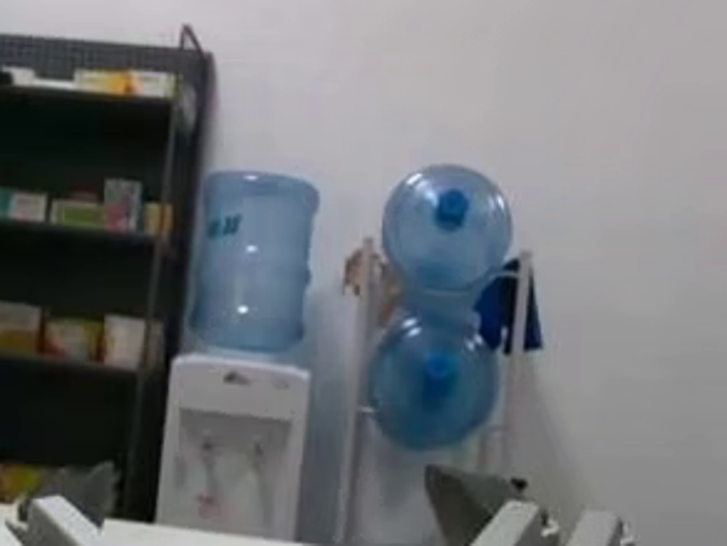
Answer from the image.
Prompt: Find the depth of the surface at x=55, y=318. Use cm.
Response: 199.3 centimetres

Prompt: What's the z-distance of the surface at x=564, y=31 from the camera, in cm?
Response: 219.7 centimetres

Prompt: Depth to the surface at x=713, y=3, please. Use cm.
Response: 221.8 centimetres

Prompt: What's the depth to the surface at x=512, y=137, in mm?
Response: 2174 millimetres

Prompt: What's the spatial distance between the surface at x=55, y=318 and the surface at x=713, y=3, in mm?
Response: 1850 millimetres

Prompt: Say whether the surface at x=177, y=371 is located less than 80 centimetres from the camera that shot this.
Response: no

